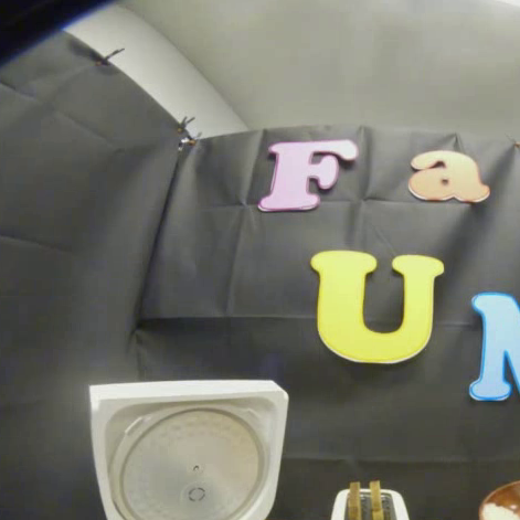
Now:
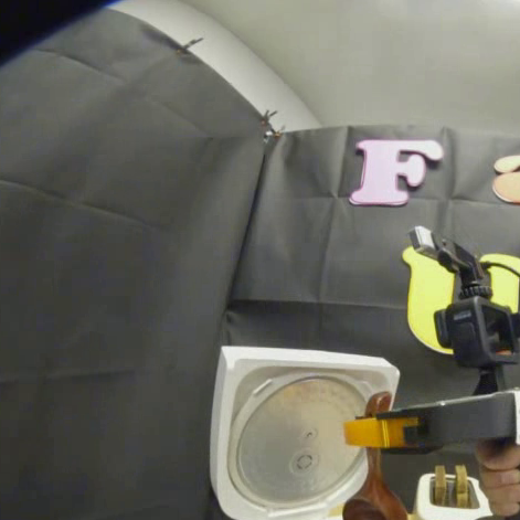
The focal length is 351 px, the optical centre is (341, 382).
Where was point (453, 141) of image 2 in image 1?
[369, 140]
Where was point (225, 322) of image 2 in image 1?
[135, 343]
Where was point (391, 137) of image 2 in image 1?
[305, 138]
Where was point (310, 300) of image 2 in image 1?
[218, 314]
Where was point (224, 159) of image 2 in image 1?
[133, 171]
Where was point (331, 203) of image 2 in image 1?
[240, 211]
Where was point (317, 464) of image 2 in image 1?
[212, 494]
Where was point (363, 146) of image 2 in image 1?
[276, 149]
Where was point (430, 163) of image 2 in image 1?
[343, 164]
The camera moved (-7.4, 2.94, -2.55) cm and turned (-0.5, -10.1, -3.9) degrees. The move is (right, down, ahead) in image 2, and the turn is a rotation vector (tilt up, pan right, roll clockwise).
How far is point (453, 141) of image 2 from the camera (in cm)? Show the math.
Match in image 1: (369, 140)
Lens distortion: too large to triangulate
Depth by eye ~ 90.3 cm
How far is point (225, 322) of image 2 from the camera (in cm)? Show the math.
Match in image 1: (135, 343)
Lens distortion: too large to triangulate
Depth by eye ~ 103.7 cm
